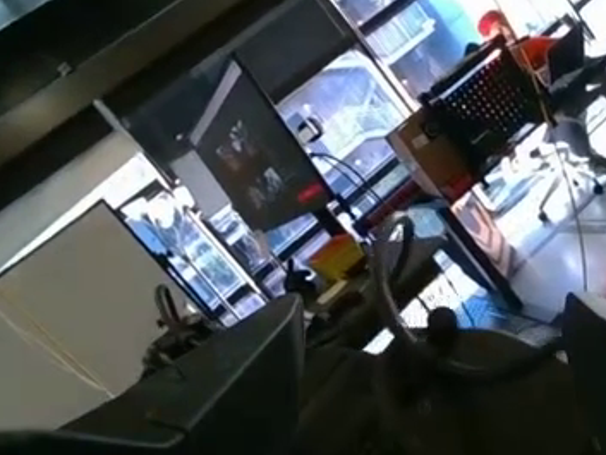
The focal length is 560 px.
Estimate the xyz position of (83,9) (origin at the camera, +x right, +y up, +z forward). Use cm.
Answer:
(-124.0, 125.3, 339.2)

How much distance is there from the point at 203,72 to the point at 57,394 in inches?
77.20

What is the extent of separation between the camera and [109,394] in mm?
3147

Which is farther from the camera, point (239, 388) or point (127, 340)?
point (127, 340)

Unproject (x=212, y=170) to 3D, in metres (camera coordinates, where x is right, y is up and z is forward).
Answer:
(-0.227, 0.147, 1.491)

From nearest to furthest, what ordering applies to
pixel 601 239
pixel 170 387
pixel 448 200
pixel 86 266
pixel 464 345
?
pixel 170 387 < pixel 464 345 < pixel 448 200 < pixel 601 239 < pixel 86 266

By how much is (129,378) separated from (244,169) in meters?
2.228

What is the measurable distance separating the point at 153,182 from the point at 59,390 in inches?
48.39

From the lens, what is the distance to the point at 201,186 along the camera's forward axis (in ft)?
11.240

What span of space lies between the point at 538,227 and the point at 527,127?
1.298 meters

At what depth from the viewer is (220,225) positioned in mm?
3433

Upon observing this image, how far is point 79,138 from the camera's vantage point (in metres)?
3.442

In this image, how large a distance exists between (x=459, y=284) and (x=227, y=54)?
1.993m

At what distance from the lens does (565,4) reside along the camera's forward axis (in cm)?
382.9

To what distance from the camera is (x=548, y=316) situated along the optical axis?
2.504 metres

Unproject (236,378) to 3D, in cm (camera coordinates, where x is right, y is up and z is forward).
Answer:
(-0.8, -1.9, 7.3)

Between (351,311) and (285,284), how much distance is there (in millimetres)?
446

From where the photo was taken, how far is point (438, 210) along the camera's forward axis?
2633 millimetres

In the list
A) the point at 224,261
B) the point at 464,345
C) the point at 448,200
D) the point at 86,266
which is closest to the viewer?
the point at 464,345

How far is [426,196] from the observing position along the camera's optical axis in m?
2.624

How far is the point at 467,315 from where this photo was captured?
3033 millimetres

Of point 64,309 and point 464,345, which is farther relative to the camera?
point 64,309

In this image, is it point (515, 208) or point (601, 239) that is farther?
point (515, 208)
